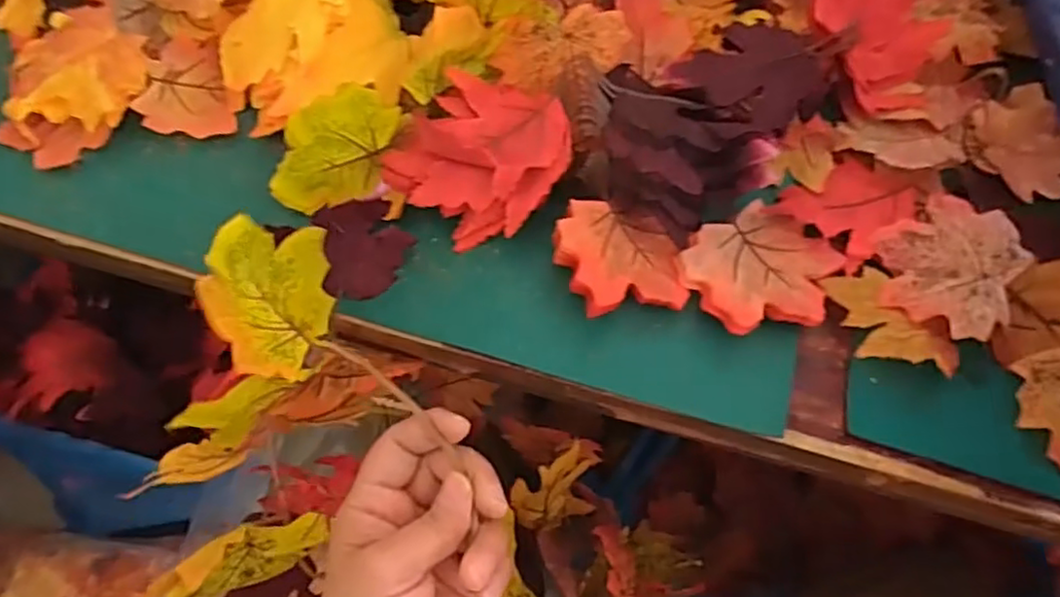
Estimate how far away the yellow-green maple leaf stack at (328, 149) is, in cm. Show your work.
Opposite edges: (359, 85), (309, 215)
Real size ≈ 8.5 cm
Size in the image = √((359 - 309)² + (215 - 85)²) = 139 px
Focal length ≈ 680 px
Depth = focal length · real size / size in the image = 680 · 8.5 / 139 = 41.6 cm
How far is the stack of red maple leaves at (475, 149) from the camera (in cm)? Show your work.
Opposite edges: (563, 107), (453, 248)
Real size ≈ 10.8 cm
Size in the image = √((563 - 453)² + (248 - 107)²) = 179 px
Depth = focal length · real size / size in the image = 680 · 10.8 / 179 = 41.0 cm
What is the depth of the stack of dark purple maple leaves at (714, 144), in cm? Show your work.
Opposite edges: (601, 88), (828, 88)
Real size ≈ 13.9 cm
Size in the image = 828 - 601 = 227 px
Depth = focal length · real size / size in the image = 680 · 13.9 / 227 = 41.6 cm
